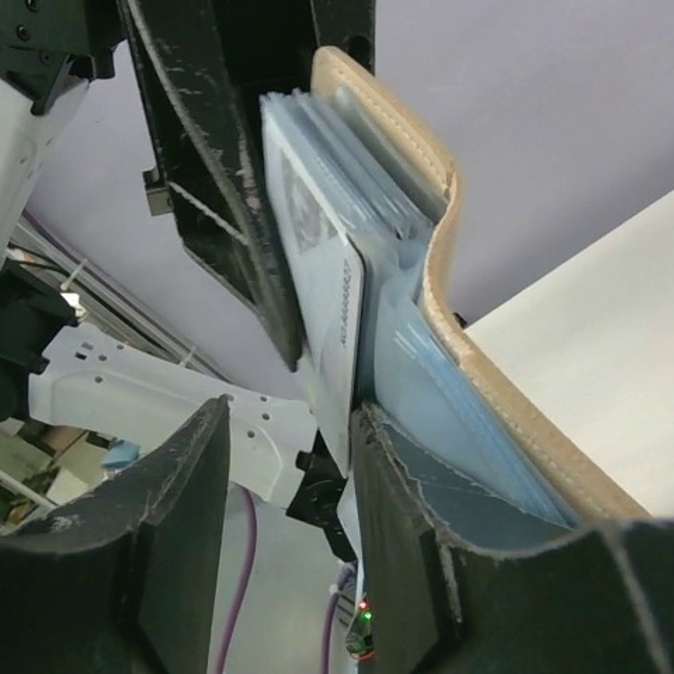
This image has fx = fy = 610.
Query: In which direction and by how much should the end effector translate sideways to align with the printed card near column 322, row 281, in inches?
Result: right 0.3 in
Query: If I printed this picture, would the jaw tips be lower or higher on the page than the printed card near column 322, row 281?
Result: lower
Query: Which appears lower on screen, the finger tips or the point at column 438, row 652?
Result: the point at column 438, row 652
